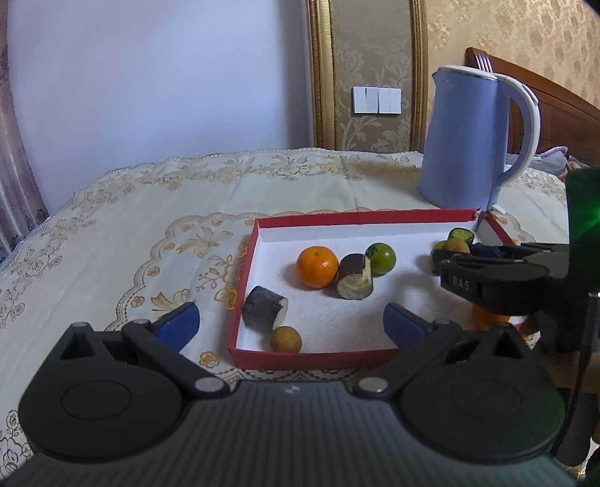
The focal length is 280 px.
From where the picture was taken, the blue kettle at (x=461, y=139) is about 13 inches away.
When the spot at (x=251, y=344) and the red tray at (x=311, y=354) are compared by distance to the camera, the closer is the red tray at (x=311, y=354).
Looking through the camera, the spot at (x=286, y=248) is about 14 inches away.
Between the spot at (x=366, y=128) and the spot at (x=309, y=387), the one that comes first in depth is the spot at (x=309, y=387).
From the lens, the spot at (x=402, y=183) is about 19 inches away.
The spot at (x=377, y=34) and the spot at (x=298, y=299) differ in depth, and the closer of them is the spot at (x=298, y=299).
